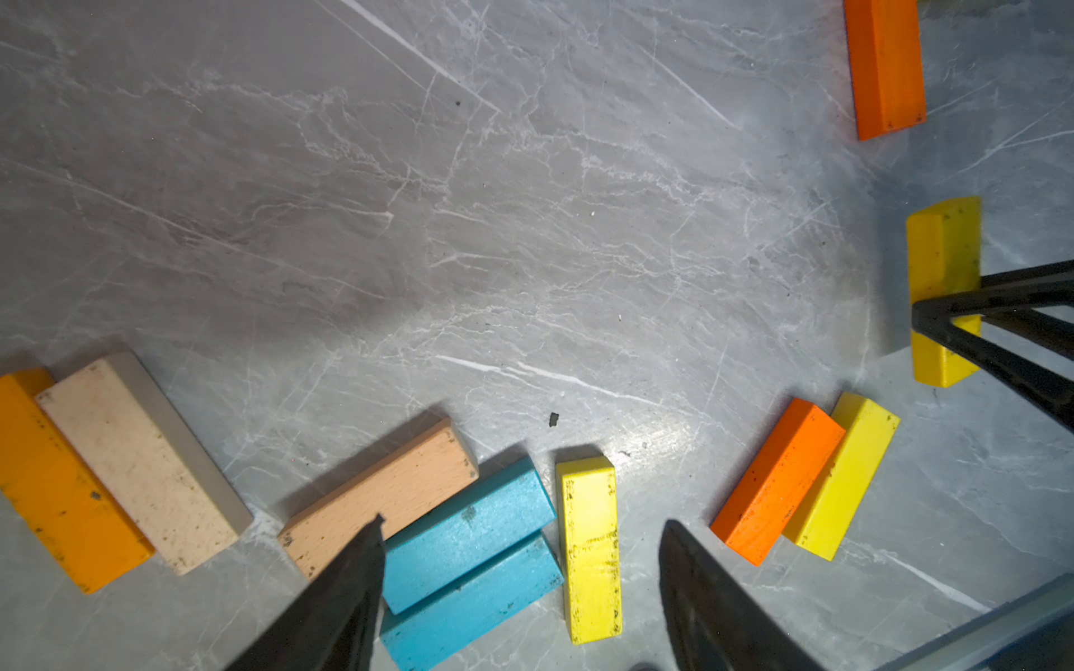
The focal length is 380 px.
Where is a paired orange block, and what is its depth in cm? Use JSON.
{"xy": [807, 434], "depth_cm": 21.2}
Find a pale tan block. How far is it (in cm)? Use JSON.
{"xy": [121, 425], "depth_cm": 15.2}
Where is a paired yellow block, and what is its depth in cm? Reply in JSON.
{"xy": [945, 227], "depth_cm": 18.4}
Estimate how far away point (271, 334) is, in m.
0.172
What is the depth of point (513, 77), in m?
0.179
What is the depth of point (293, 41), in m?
0.162
